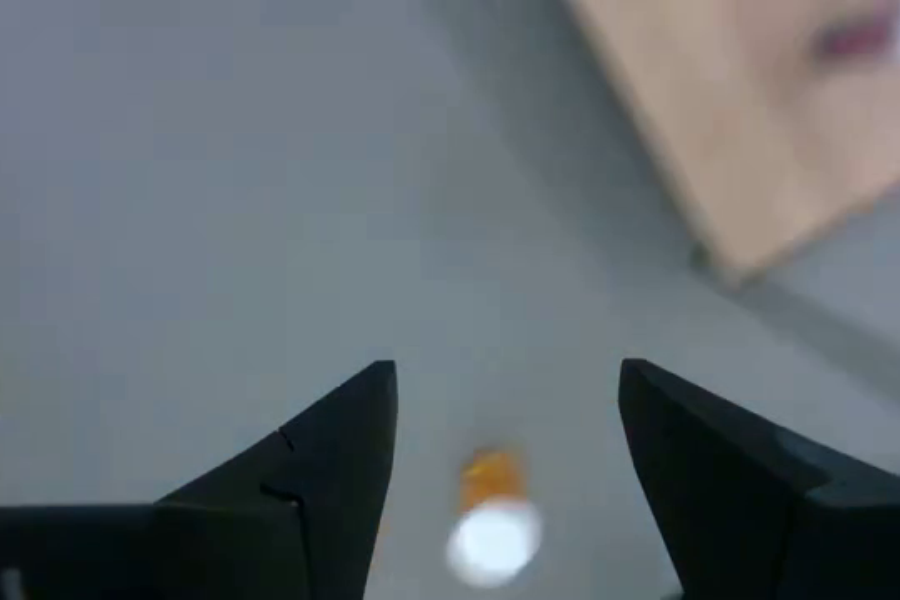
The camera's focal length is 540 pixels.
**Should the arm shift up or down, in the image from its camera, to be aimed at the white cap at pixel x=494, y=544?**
down

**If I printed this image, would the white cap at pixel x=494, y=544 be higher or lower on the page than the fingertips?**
lower

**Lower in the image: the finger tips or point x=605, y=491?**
point x=605, y=491

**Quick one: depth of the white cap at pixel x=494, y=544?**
30.2cm

